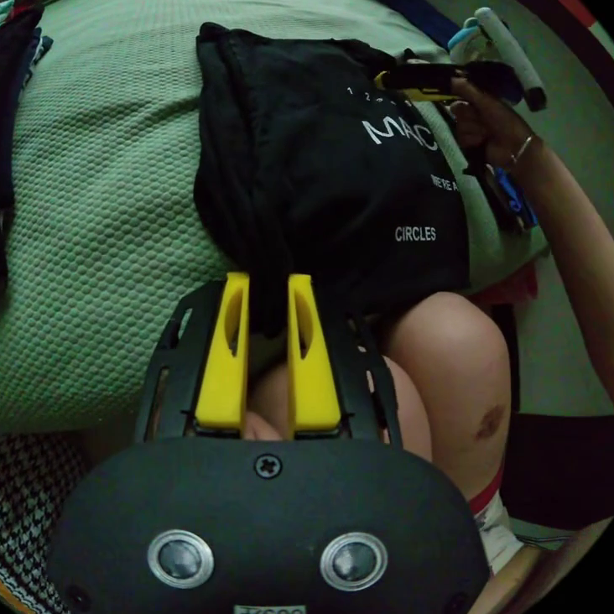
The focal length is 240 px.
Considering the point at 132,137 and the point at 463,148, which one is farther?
the point at 463,148

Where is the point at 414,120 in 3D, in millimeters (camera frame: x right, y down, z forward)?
(192, -299, 297)

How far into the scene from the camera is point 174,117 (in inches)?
7.24

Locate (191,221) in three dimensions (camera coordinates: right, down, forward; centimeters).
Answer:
(-10.6, -7.9, 19.2)

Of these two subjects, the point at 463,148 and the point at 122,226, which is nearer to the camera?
the point at 122,226

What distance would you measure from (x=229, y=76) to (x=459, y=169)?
0.428 metres

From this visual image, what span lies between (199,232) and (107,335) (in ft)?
0.422

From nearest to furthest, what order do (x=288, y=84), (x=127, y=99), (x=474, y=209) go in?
1. (x=127, y=99)
2. (x=288, y=84)
3. (x=474, y=209)

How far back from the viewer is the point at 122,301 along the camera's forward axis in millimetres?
167

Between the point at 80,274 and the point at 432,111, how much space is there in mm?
665

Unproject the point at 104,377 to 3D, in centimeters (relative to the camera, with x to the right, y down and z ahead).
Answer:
(-18.5, 7.2, 16.3)

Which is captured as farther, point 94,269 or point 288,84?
point 288,84

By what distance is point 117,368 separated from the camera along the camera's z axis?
0.168 metres

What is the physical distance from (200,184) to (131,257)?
0.095 metres

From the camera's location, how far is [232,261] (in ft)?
0.677

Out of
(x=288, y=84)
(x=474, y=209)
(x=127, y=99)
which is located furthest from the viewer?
(x=474, y=209)

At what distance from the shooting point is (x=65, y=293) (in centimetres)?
14.0

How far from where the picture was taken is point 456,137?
38.3cm

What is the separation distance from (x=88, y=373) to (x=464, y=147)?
72.3 cm

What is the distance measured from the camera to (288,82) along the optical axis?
217 millimetres

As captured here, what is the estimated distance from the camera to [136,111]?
0.525 feet

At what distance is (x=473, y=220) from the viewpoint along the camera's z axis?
359mm

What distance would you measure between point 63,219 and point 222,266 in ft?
0.564
